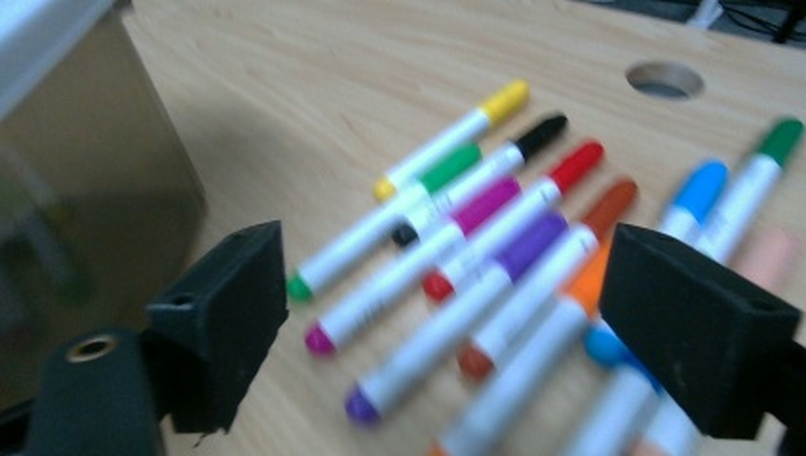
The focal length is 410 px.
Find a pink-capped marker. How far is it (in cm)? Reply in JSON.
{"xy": [354, 312], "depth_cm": 18.2}
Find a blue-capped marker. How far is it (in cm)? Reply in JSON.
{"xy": [683, 215], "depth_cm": 19.6}
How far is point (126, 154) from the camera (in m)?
0.179
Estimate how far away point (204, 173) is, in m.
0.271
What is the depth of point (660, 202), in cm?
22.1
